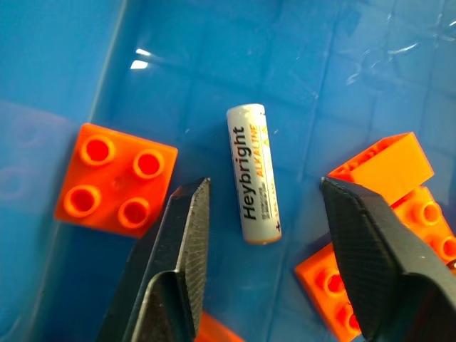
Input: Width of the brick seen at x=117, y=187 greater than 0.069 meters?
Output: No.
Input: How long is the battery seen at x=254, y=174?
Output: The longest measurement of the battery seen at x=254, y=174 is around 0.050 meters.
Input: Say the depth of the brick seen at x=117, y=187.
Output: The brick seen at x=117, y=187 is at a depth of 0.088 meters.
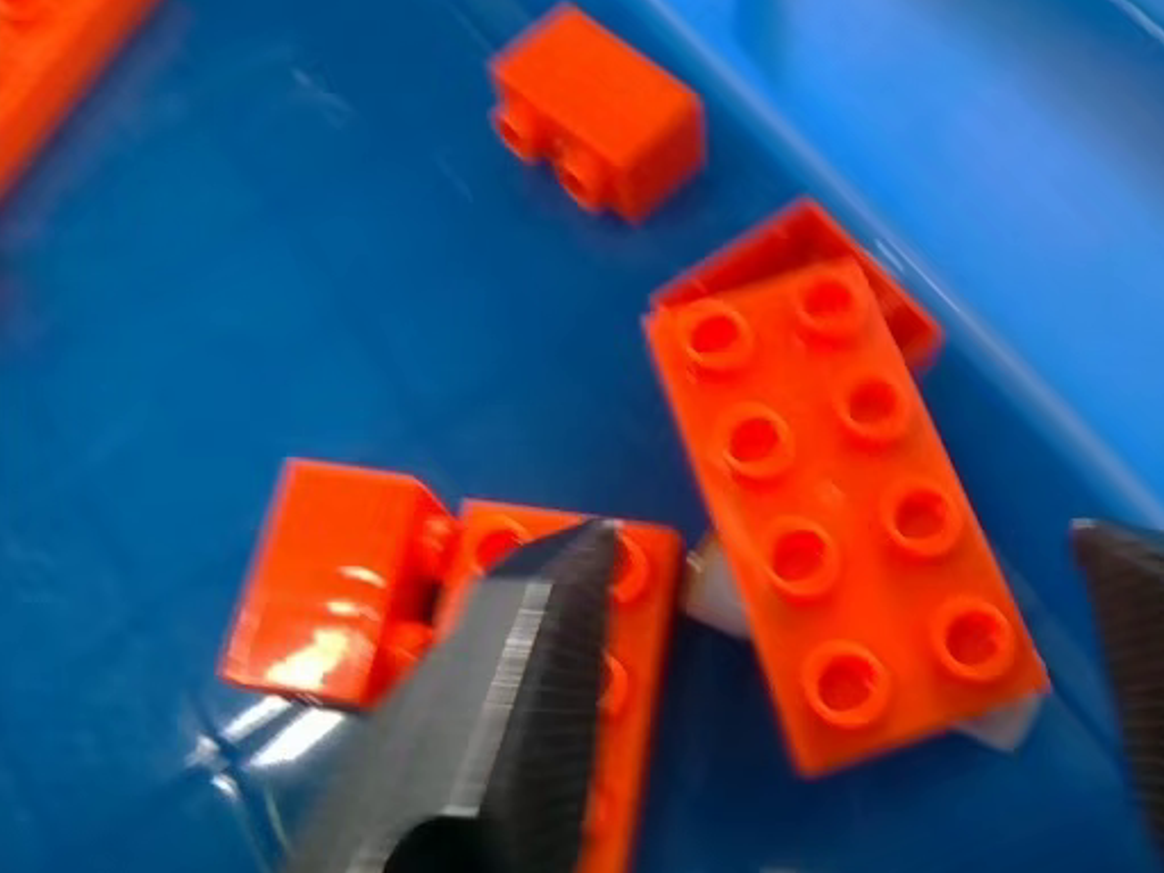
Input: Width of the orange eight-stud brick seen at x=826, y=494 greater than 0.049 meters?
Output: No.
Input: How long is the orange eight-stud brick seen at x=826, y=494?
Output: The longest measurement of the orange eight-stud brick seen at x=826, y=494 is around 0.060 meters.
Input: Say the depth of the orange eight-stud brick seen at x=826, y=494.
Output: The orange eight-stud brick seen at x=826, y=494 is at a depth of 0.110 meters.
